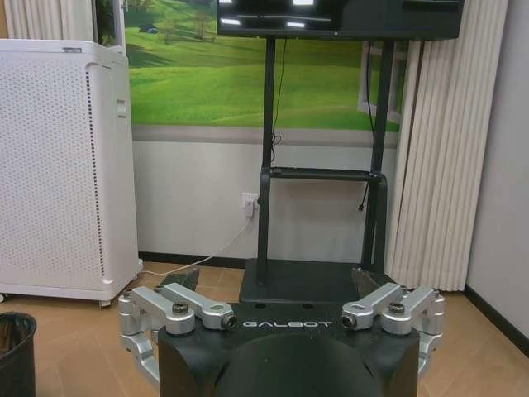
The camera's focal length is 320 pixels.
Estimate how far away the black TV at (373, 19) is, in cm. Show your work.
True span: about 94.7 cm
Edge pixels: (217, 19), (460, 19)
Apparent span = 460 - 217 = 243 px
Distance = focal length * true span / apparent span = 320 * 94.7 / 243 = 124.7 cm
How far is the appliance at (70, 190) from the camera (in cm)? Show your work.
True span: about 99.2 cm
Edge pixels: (70, 40), (70, 297)
Apparent span = 297 - 40 = 257 px
Distance = focal length * true span / apparent span = 320 * 99.2 / 257 = 123.5 cm
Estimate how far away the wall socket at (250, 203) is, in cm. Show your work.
True span: about 12.6 cm
Edge pixels: (250, 193), (250, 217)
Apparent span = 217 - 193 = 24 px
Distance = focal length * true span / apparent span = 320 * 12.6 / 24 = 168.0 cm
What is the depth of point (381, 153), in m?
1.485
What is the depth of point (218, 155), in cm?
168.0
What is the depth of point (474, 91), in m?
1.361
